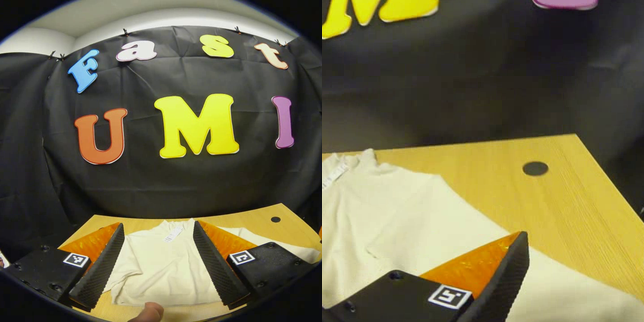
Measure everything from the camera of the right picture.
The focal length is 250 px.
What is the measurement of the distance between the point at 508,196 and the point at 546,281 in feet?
0.677

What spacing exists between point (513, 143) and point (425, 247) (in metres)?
0.388

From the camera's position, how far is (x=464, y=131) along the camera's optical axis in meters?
0.680

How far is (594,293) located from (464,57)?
0.597 metres

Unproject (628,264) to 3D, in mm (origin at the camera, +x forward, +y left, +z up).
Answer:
(270, -183, -173)

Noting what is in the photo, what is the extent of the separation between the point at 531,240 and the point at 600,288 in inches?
5.23

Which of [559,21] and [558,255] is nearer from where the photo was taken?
[558,255]

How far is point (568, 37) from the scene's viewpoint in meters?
0.517

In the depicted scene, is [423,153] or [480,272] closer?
[480,272]

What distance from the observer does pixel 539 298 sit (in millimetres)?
265

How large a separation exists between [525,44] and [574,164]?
1.161 ft

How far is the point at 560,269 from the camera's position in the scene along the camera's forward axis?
297mm

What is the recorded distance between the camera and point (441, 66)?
570 mm

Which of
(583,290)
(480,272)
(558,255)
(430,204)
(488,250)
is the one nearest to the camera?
(480,272)

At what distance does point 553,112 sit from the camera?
64.3 cm

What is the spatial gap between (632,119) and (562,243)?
0.513 m

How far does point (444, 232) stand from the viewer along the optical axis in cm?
40.1

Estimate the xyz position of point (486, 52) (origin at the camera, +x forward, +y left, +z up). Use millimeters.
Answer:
(550, 12, 293)

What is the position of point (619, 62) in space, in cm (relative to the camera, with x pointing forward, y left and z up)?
(53.6, -35.3, 31.3)

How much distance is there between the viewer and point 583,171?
491 millimetres

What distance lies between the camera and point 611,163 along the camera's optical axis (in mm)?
709

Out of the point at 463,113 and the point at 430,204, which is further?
the point at 463,113

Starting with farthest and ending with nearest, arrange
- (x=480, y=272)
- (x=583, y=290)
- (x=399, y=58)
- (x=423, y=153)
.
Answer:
(x=423, y=153) > (x=399, y=58) > (x=583, y=290) > (x=480, y=272)
